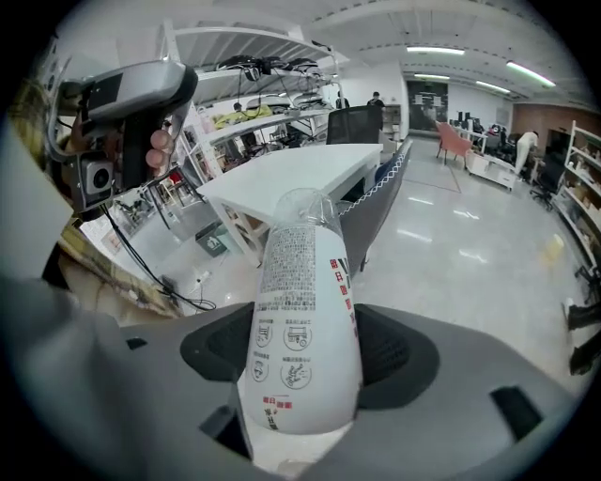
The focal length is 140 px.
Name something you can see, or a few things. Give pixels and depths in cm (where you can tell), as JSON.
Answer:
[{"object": "white table", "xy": [290, 170], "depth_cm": 46.9}, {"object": "clear plastic bottle", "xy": [302, 329]}]

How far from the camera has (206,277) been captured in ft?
3.891

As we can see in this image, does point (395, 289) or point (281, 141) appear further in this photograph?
point (281, 141)

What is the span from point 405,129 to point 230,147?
6.725 m

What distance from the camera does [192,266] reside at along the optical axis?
4.478 feet

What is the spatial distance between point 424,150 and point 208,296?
5.295m

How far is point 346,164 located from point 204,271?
1.576 meters

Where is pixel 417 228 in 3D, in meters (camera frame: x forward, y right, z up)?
(1.072, 1.005, 0.061)

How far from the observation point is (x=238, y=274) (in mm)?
1155

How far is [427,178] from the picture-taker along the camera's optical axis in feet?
5.686

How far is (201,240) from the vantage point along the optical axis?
123.9 cm

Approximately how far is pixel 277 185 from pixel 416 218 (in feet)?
4.593

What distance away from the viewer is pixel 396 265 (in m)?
0.880

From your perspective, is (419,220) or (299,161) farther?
(419,220)

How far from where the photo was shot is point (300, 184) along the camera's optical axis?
13.79 inches

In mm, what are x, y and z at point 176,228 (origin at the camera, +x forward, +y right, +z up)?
(1752, -2004, 107)

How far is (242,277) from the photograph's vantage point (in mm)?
1127

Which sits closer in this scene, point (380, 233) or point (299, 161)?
point (299, 161)
